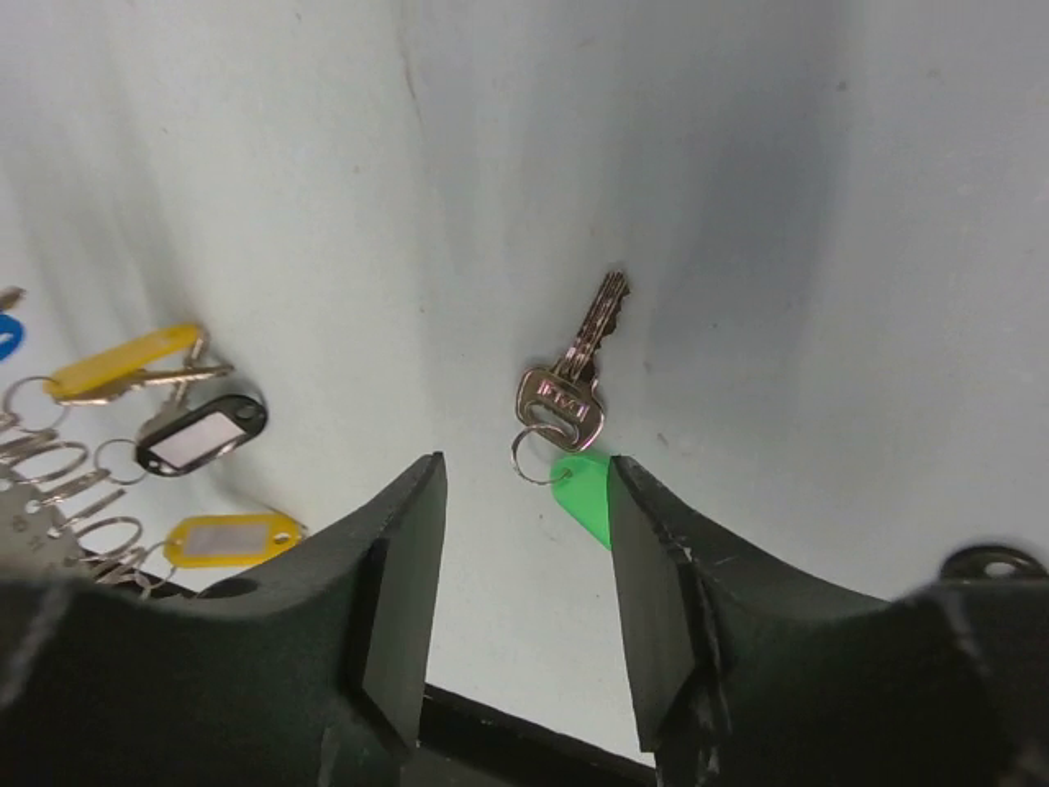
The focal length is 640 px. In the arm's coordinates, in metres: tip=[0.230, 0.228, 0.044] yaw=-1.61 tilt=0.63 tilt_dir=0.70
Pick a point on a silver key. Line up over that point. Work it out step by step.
Silver key: at (563, 389)
Going straight down, the gripper lands at: (577, 417)
Offset right in the image ≈ -0.004 m
Offset up in the image ≈ 0.008 m
Image right, in the arm's axes = (cos(yaw), sin(yaw)) = (cos(-1.61), sin(-1.61)) = (-0.039, -0.999)
Image up, in the arm's axes = (-sin(yaw), cos(yaw)) = (0.999, -0.039)
Move = offset right × image right + offset up × image up = -0.004 × (-0.039, -0.999) + 0.008 × (0.999, -0.039) = (0.008, 0.004) m
New position = tip + move = (0.230, 0.228) + (0.008, 0.004) = (0.238, 0.232) m
Length of the move = √(0.008² + 0.004²) = 0.009 m
Lined up already (within 0.02 m)? 0.009 < 0.02, so yes
